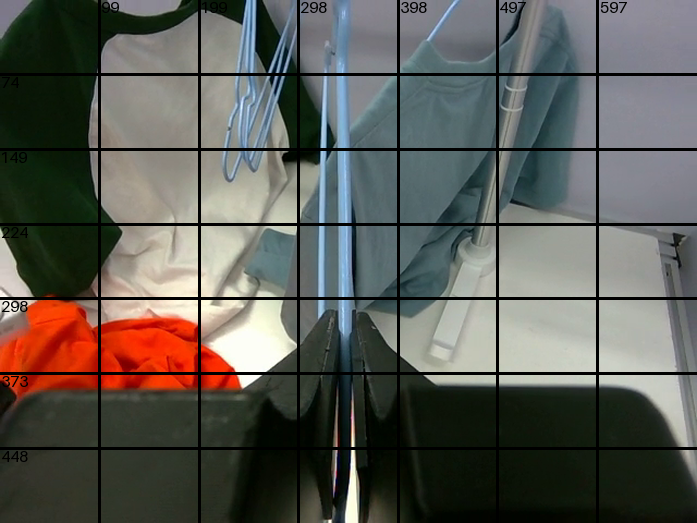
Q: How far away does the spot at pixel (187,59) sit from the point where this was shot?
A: Maybe 0.588 m.
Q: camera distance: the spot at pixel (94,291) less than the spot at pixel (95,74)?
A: No.
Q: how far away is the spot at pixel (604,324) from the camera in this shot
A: It's 0.576 m away.
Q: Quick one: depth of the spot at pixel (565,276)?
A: I'd estimate 0.628 m.
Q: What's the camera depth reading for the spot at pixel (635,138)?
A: Somewhere near 0.608 m.
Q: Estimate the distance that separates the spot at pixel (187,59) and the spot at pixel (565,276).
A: It comes to 0.621 m.
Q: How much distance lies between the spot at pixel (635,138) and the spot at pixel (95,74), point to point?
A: 0.719 m or so.
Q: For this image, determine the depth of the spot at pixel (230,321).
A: 0.576 m, roughly.
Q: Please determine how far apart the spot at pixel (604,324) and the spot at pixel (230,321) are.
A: About 0.506 m, straight-line.
